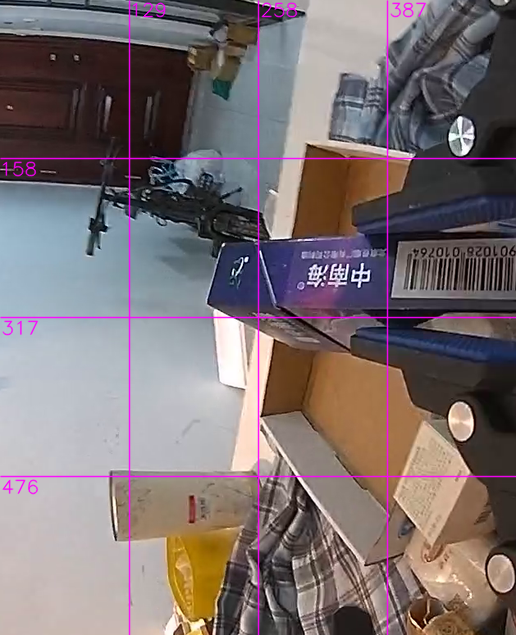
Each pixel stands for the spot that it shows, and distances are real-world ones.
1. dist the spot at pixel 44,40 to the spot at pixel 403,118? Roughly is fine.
I'd say 13 feet.
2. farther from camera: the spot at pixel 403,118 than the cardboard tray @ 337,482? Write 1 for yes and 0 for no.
0
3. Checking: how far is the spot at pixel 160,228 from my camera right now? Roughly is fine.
Around 10 feet.
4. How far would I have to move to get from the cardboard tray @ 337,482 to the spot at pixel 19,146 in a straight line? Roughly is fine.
Looks like 13 feet.
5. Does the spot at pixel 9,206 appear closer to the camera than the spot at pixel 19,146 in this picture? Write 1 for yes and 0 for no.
1
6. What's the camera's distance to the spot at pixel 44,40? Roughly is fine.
11 feet from the camera.
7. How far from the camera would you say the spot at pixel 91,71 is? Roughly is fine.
11 feet.
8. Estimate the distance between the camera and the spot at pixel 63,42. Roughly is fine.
Roughly 11 feet.
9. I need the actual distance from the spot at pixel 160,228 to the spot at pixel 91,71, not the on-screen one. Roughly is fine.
Around 5 feet.
